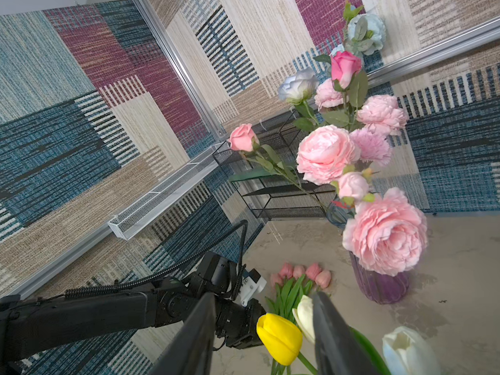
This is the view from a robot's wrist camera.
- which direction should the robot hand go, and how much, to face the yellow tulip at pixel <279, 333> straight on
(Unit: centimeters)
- Right 1.3 cm, then down 14.2 cm.
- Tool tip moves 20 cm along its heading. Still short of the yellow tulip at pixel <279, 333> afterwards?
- No.
